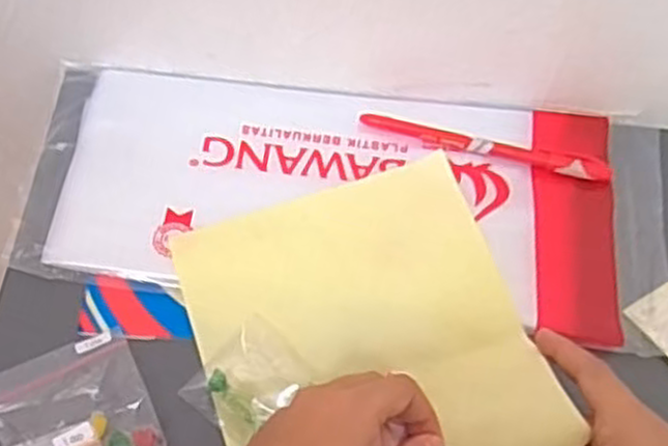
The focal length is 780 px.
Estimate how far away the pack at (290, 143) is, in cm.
45.3
